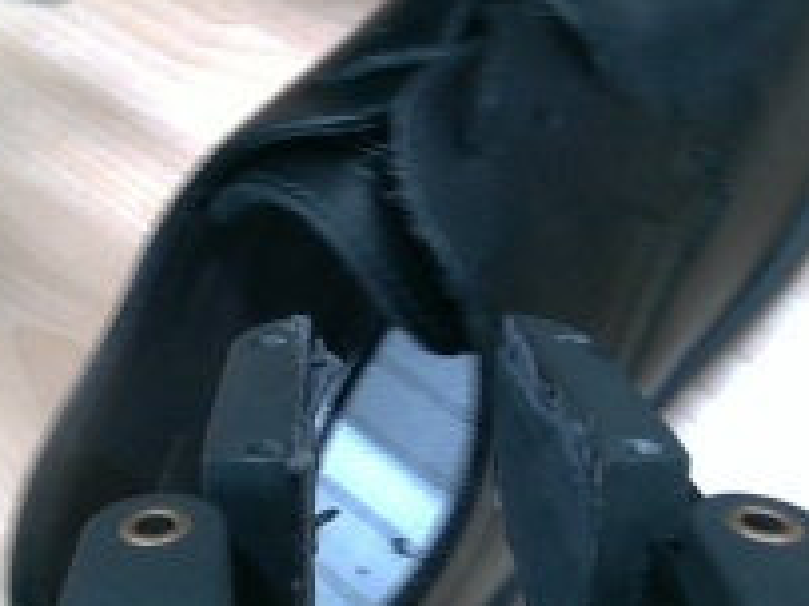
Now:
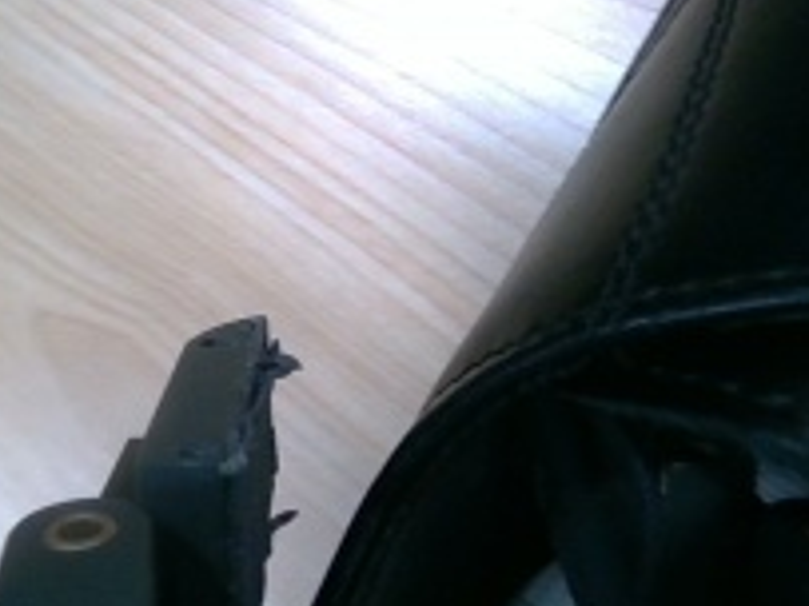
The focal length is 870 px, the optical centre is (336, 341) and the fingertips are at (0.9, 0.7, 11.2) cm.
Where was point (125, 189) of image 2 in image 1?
[84, 249]
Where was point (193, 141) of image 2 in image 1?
[131, 219]
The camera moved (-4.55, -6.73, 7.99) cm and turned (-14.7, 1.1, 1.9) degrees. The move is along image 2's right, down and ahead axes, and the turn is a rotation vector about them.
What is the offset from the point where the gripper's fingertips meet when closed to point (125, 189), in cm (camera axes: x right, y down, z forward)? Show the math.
Same point in image 1: (84, 249)
Lens distortion: small
Without the rotation = (84, 249) rotated by (14.7, -1.1, -1.9) degrees = (42, 20)
Shift in y = 20 − 189 = -169 px
Pixels from centre = 20 − 341 = -321 px
Depth = (focal length × move down − pixels from centre × move ahead) / shift = (870 × (-6.73) − (-321) × 7.99) / (-169) = (-5855.1 − (-2564.79)) / (-169) = -3290.31 / (-169) = 19.5 cm
Right of the camera = (x − centre x) × depth / focal length = (125 − 336) × 19.5 / 870 = -4.7 cm
Down from the camera = (y − centre y) × depth / focal length = (189 − 341) × 19.5 / 870 = -3.4 cm
Offset = (right, down, depth) − fingertips = (-4.7, -3.4, 19.5) − (0.9, 0.7, 11.2) = (-5.6, -4.1, 8.3) cm
Between the fingers? no
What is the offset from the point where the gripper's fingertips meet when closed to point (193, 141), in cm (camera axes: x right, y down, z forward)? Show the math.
Same point in image 1: (131, 219)
Lens distortion: small
Without the rotation = (131, 219) rotated by (14.7, -1.1, -1.9) degrees = (90, -16)
Shift in y = -16 − 141 = -157 px
Pixels from centre = -16 − 341 = -357 px
Depth = (focal length × move down − pixels from centre × move ahead) / shift = (870 × (-6.73) − (-357) × 7.99) / (-157) = (-5855.1 − (-2852.43)) / (-157) = -3002.67 / (-157) = 19.1 cm
Right of the camera = (x − centre x) × depth / focal length = (193 − 336) × 19.1 / 870 = -3.1 cm
Down from the camera = (y − centre y) × depth / focal length = (141 − 341) × 19.1 / 870 = -4.4 cm
Offset = (right, down, depth) − fingertips = (-3.1, -4.4, 19.1) − (0.9, 0.7, 11.2) = (-4.0, -5.1, 7.9) cm
Between the fingers? no
